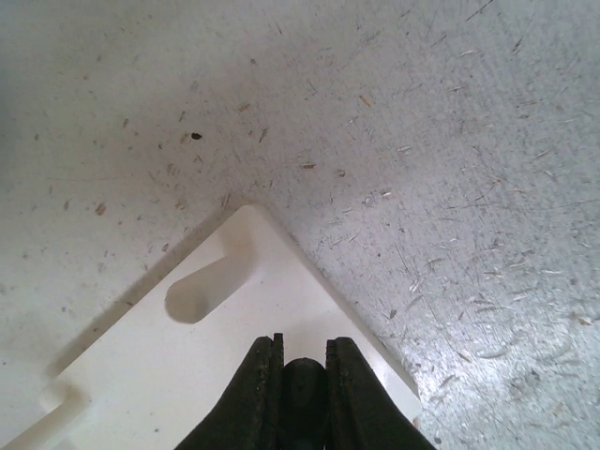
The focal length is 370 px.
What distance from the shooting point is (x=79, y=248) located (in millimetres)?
192

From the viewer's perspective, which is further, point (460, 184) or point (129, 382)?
point (129, 382)

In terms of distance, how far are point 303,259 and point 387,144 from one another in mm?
64

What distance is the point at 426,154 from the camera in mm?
160

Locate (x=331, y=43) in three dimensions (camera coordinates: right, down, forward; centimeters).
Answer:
(1.1, -8.2, 16.1)

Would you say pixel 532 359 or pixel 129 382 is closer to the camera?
pixel 532 359

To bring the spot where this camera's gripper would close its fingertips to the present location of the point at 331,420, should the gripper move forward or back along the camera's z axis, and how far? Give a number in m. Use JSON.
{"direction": "back", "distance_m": 0.024}

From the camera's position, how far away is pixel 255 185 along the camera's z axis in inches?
6.81

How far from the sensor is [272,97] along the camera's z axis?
0.550ft

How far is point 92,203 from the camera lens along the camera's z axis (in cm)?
18.8

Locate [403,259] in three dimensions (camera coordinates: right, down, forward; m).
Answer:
(0.044, 0.013, 0.166)

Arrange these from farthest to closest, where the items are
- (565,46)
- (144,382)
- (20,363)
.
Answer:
(20,363) → (144,382) → (565,46)

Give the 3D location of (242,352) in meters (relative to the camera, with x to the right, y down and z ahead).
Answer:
(-0.030, 0.058, 0.172)

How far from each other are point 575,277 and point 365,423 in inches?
5.75

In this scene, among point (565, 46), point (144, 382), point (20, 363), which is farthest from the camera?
point (20, 363)

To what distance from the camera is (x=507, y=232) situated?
0.517 feet

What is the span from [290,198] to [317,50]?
0.220ft

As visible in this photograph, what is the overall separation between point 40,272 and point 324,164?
0.542 ft

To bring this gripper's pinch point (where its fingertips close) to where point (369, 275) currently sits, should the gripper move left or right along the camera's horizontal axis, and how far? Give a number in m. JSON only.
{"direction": "right", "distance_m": 0.029}

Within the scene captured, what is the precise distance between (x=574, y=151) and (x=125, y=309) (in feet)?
0.73

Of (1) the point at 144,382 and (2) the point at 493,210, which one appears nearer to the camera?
(2) the point at 493,210

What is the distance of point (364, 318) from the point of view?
0.17 metres

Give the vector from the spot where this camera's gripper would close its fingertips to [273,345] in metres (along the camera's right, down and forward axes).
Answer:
(-0.008, -0.007, -0.011)

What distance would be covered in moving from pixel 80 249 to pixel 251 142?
0.358ft

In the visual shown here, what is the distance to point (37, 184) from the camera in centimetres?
19.2

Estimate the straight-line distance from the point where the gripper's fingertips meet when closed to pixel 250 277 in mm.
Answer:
77

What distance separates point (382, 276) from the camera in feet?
0.55
